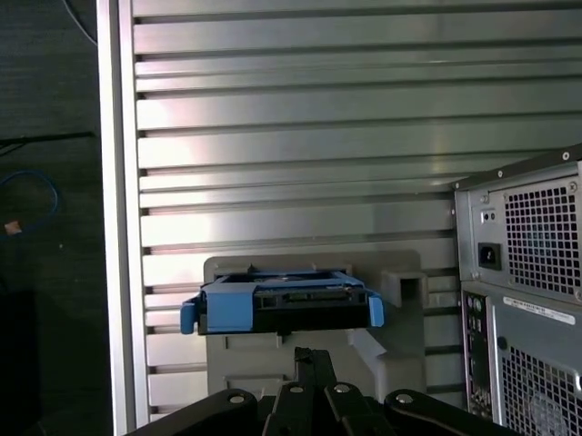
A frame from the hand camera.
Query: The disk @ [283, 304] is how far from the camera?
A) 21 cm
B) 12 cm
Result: A)
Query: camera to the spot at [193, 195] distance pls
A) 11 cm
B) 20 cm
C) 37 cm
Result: C)
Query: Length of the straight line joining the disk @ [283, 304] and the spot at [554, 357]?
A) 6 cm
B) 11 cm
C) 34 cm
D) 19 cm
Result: D)
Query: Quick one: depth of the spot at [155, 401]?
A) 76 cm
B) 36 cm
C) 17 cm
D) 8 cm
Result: B)
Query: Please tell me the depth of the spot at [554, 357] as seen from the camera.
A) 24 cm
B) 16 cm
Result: A)
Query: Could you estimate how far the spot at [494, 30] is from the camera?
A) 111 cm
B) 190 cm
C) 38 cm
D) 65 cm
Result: C)
